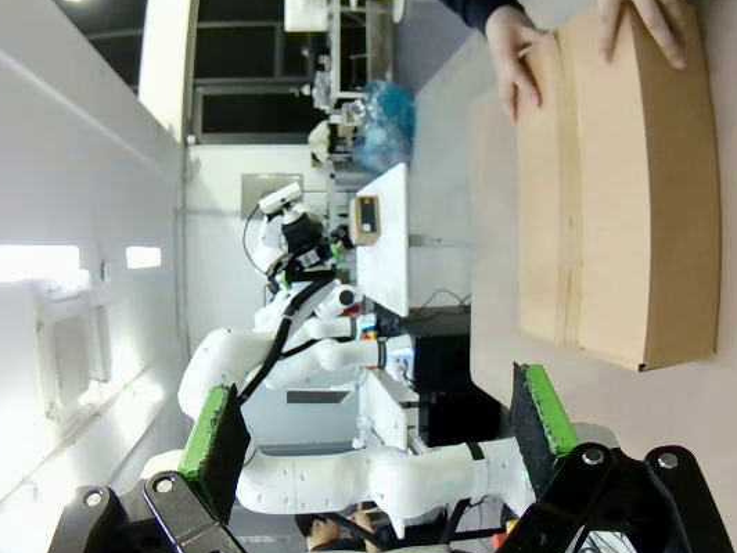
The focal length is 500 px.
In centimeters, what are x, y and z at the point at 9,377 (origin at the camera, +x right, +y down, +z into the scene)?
(-159.8, 45.9, 181.0)

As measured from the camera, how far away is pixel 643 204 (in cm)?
38.2

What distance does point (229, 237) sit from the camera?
5.02 metres

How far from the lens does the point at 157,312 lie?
4148mm

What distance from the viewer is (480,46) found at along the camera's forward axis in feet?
8.64

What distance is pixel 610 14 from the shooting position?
369mm

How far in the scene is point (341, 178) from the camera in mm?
4927

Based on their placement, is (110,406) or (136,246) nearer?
(110,406)

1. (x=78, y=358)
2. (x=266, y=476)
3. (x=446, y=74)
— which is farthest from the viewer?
(x=446, y=74)

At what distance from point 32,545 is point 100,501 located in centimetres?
251.7

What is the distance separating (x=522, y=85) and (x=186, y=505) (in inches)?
23.19

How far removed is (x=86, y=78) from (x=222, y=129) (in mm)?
2300

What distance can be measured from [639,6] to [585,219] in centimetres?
22.0

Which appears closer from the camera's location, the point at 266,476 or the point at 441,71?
the point at 266,476

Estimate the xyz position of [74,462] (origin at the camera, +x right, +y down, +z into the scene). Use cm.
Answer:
(-161.7, 103.4, 231.6)

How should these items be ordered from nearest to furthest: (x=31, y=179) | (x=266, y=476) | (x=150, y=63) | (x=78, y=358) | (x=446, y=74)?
(x=266, y=476) < (x=31, y=179) < (x=78, y=358) < (x=446, y=74) < (x=150, y=63)

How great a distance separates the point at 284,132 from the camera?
4911mm

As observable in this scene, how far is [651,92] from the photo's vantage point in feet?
1.22

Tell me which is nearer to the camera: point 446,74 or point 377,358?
point 377,358

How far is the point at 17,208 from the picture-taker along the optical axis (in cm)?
193.7

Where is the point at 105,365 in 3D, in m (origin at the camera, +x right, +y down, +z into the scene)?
(-1.734, 0.594, 2.987)

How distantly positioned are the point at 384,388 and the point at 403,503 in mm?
1588

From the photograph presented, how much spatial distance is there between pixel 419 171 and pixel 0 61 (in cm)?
305.8
